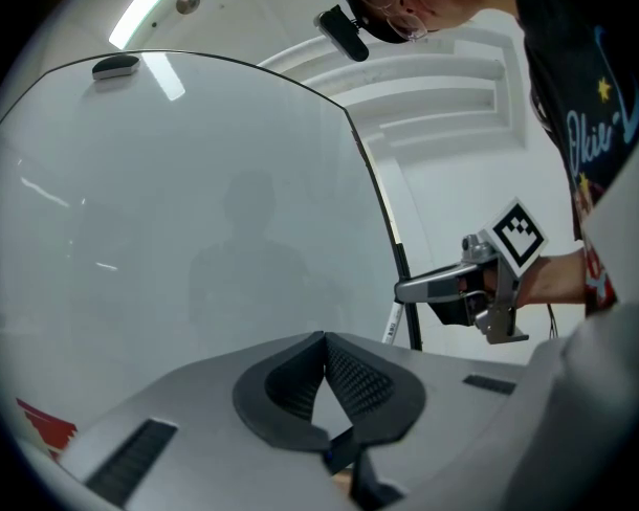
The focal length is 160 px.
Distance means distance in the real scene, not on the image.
spatial distance pixel [373, 251] to pixel [452, 203] = 0.613 m.
pixel [392, 167] compared to pixel [281, 216], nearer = Pixel [281, 216].
point-to-point distance pixel [378, 371]–pixel [261, 151] = 0.303 m.
